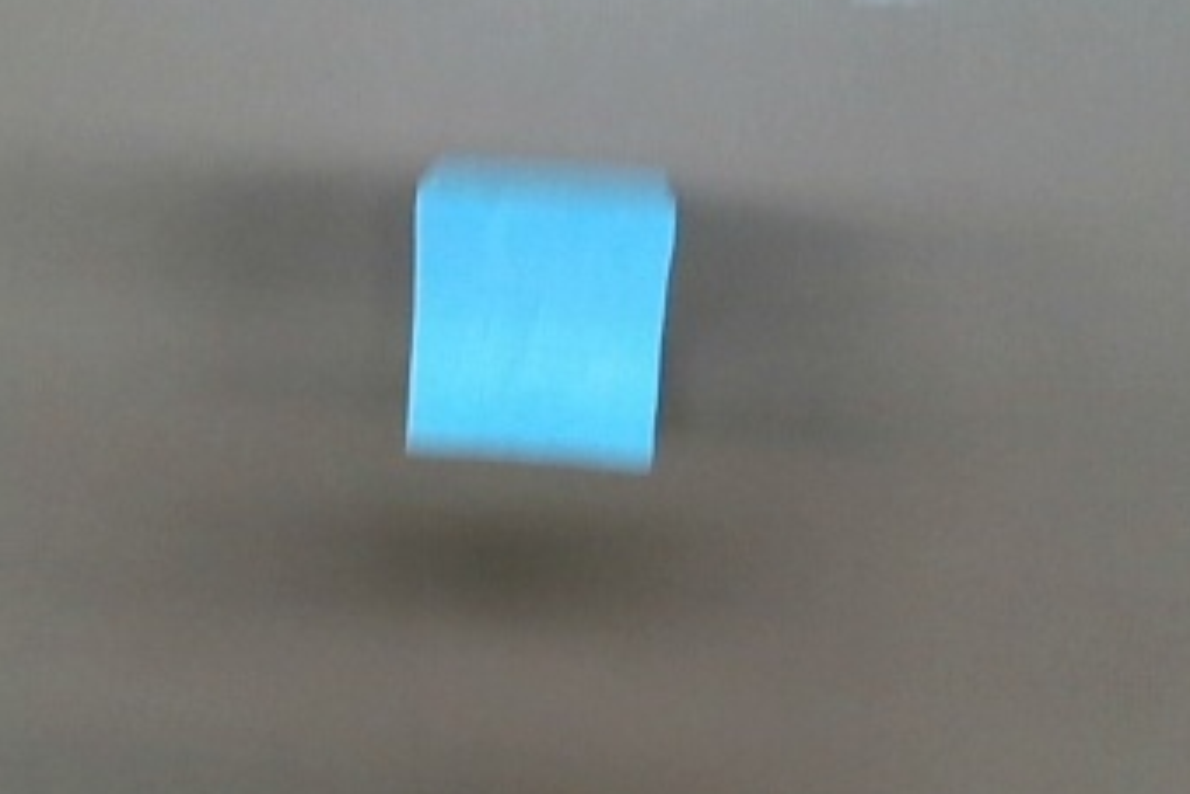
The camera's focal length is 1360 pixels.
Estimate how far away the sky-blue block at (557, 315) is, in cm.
30.2
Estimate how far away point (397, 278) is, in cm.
36.6
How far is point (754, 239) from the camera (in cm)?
35.8
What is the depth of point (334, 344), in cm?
37.2
